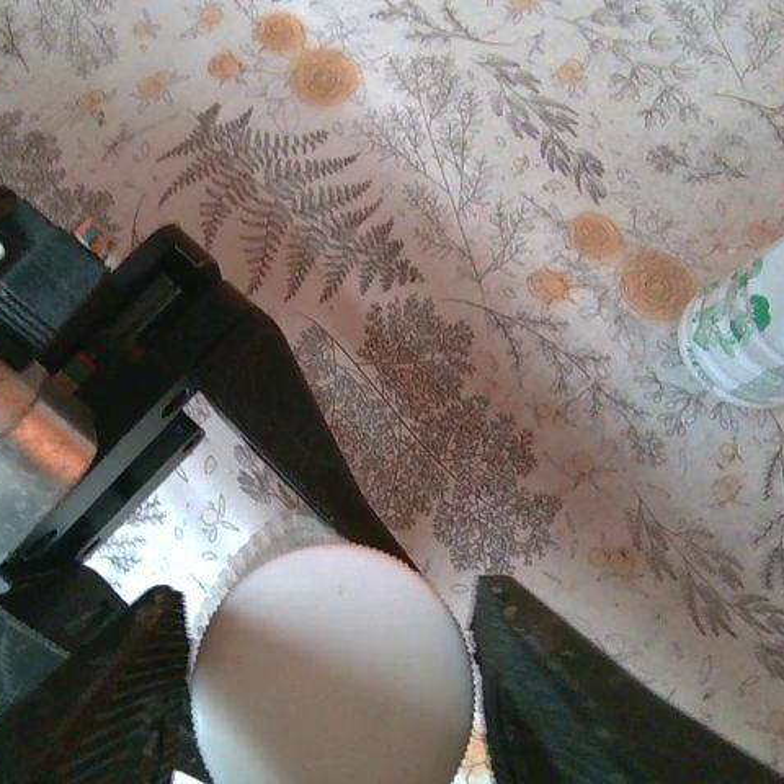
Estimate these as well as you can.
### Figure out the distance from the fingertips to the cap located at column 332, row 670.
Measured from the fingertips, the cap located at column 332, row 670 is 1.1 cm away.

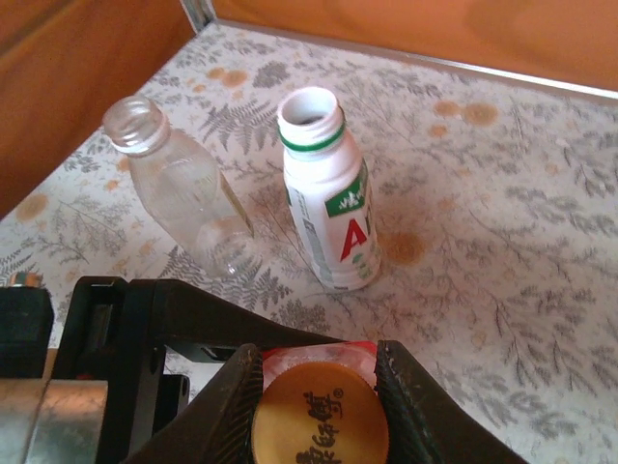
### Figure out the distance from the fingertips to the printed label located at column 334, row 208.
Measured from the fingertips, the printed label located at column 334, row 208 is 16.4 cm away.

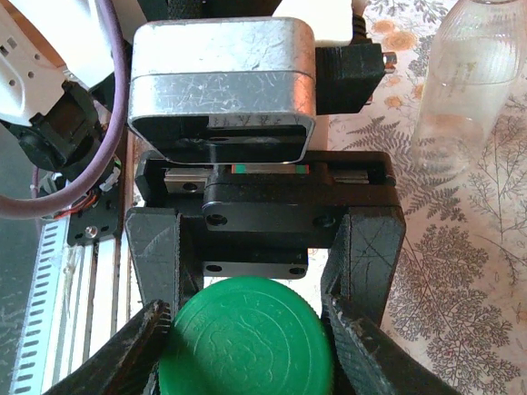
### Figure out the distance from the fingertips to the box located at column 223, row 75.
Measured from the fingertips, the box located at column 223, row 75 is 6.2 cm away.

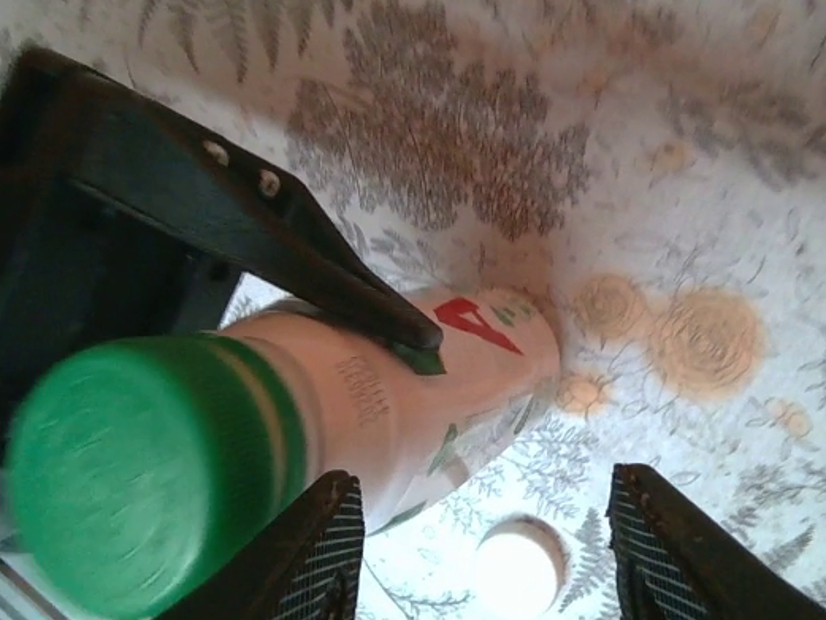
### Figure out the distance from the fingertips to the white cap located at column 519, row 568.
Measured from the fingertips, the white cap located at column 519, row 568 is 20.0 cm away.

